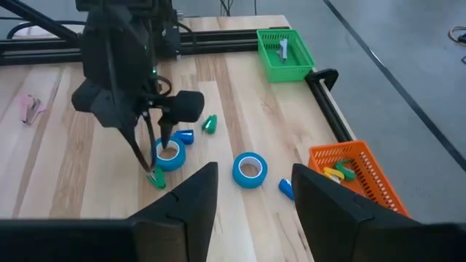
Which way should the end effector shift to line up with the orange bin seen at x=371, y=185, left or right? Right
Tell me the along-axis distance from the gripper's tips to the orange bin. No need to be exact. 26cm
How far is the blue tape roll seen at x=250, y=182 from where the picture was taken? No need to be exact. 41cm
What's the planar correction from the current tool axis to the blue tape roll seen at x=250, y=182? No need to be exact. 2cm right / 17cm down
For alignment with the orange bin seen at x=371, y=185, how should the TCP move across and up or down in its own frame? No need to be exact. 23cm right / 18cm down
